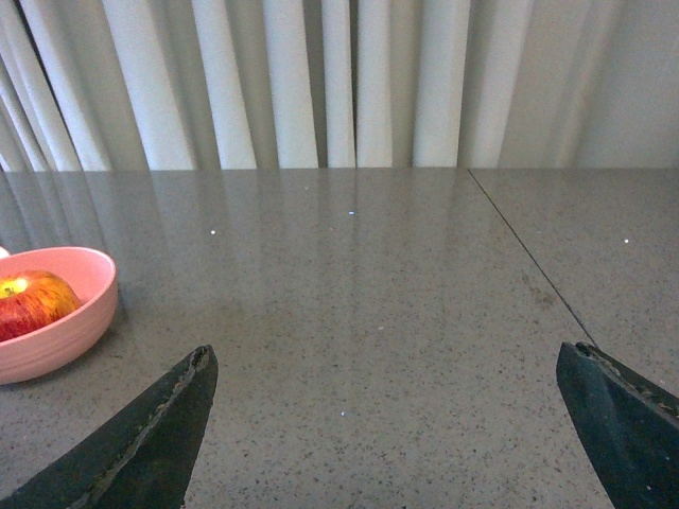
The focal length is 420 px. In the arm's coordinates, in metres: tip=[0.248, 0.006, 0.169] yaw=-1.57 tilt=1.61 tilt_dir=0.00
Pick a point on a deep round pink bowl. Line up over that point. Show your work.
Deep round pink bowl: pixel (29, 355)
Where the gripper would land: below the image
Error right in the image ≈ -0.213 m
Error up in the image ≈ 0.132 m
Image right, in the arm's axes = (cos(yaw), sin(yaw)) = (cos(-1.57), sin(-1.57)) = (0.001, -1.000)
Image up, in the arm's axes = (-sin(yaw), cos(yaw)) = (1.000, 0.001)
Move = error right · image right + error up · image up = -0.213 · (0.001, -1.000) + 0.132 · (1.000, 0.001) = (0.132, 0.213) m
Target = tip + move = (0.248, 0.006) + (0.132, 0.213) = (0.380, 0.219) m
Distance to move = √(0.132² + 0.213²) = 0.251 m
Lined up before the move (within 0.02 m)? 0.251 ≥ 0.02, so no
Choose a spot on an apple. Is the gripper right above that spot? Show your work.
Apple: pixel (36, 297)
Where the gripper would land: below the image
Error right in the image ≈ -0.226 m
Error up in the image ≈ 0.172 m
Image right, in the arm's axes = (cos(yaw), sin(yaw)) = (cos(-1.57), sin(-1.57)) = (0.001, -1.000)
Image up, in the arm's axes = (-sin(yaw), cos(yaw)) = (1.000, 0.001)
Move = error right · image right + error up · image up = -0.226 · (0.001, -1.000) + 0.172 · (1.000, 0.001) = (0.172, 0.226) m
Target = tip + move = (0.248, 0.006) + (0.172, 0.226) = (0.420, 0.232) m
Distance to move = √(0.172² + 0.226²) = 0.284 m
Lined up (within 0.02 m)? 0.284 ≥ 0.02, so no
